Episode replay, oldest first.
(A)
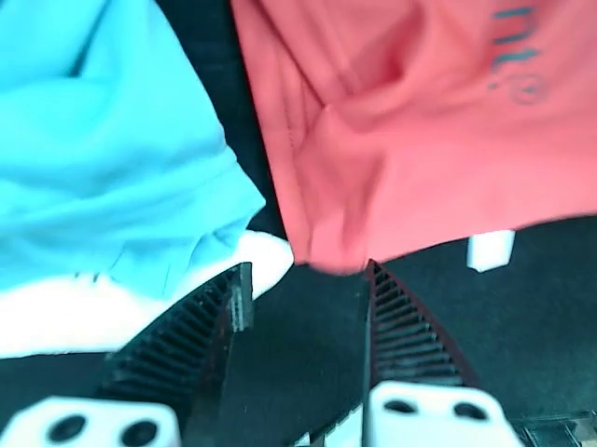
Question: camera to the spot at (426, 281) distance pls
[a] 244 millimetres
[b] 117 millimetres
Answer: [a] 244 millimetres

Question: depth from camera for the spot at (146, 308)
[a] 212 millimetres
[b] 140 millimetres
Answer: [a] 212 millimetres

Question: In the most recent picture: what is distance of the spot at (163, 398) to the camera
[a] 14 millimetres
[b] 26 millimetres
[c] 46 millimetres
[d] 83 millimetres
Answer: [d] 83 millimetres

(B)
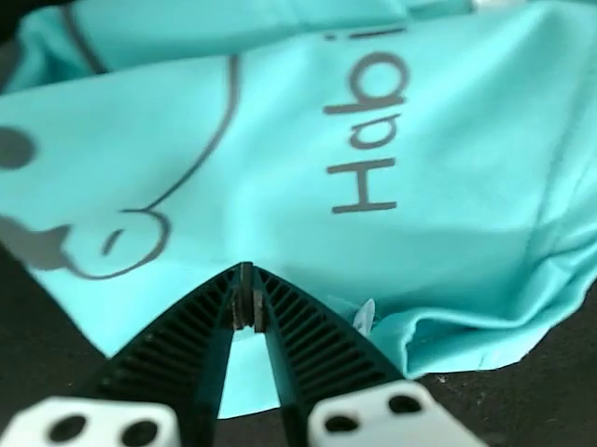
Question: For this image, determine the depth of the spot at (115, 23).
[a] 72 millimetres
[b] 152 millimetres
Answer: [b] 152 millimetres

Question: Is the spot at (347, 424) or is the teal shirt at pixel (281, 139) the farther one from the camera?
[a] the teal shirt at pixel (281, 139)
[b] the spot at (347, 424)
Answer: [a] the teal shirt at pixel (281, 139)

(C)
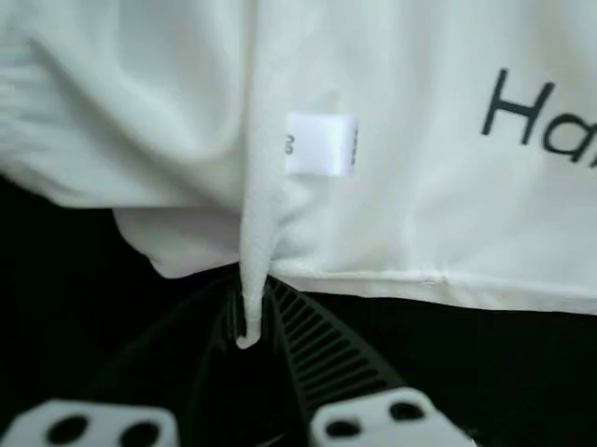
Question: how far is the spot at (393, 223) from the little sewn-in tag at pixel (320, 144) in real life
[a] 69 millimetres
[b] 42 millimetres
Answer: [b] 42 millimetres

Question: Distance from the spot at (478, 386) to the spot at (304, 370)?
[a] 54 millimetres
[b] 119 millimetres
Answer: [b] 119 millimetres

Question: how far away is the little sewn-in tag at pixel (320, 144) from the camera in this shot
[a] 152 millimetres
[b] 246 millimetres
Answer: [a] 152 millimetres

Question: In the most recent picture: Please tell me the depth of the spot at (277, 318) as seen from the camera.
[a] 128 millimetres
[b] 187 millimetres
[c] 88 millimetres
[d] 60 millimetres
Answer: [a] 128 millimetres

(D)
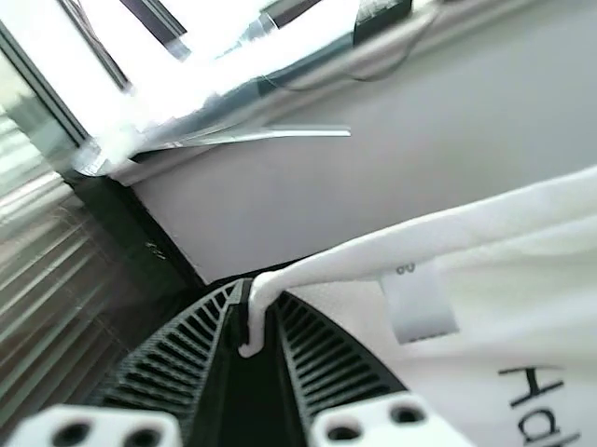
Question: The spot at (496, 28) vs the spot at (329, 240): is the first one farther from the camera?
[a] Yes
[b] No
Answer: [b] No

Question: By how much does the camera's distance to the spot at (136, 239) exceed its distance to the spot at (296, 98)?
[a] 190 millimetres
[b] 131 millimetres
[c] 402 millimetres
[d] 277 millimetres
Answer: [a] 190 millimetres

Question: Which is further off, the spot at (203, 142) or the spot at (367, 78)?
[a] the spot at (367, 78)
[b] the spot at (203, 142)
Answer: [b] the spot at (203, 142)

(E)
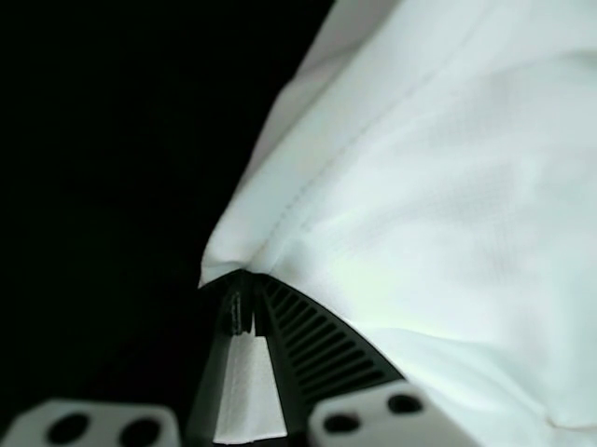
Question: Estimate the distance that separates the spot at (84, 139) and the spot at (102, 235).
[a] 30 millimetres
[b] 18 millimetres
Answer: [a] 30 millimetres

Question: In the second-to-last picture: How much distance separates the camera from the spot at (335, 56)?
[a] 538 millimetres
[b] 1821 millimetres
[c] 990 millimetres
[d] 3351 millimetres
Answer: [a] 538 millimetres

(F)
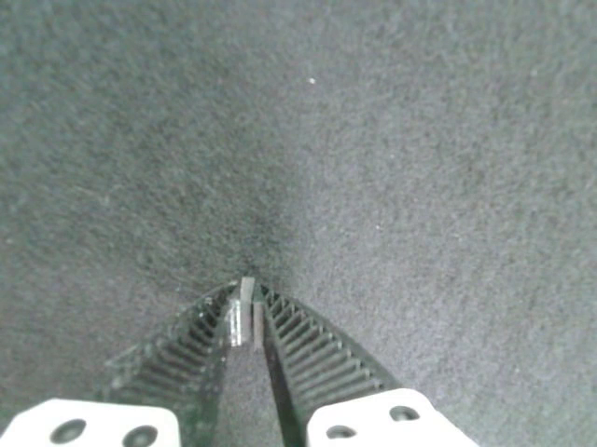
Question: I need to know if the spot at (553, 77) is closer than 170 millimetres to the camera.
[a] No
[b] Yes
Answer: [b] Yes

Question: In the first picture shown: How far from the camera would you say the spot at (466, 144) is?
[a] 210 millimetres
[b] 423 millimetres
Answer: [a] 210 millimetres

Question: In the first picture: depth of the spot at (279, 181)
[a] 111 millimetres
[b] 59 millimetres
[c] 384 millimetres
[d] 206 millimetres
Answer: [d] 206 millimetres

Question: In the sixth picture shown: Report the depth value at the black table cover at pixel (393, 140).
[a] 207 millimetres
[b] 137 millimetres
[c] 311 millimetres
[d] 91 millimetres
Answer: [b] 137 millimetres

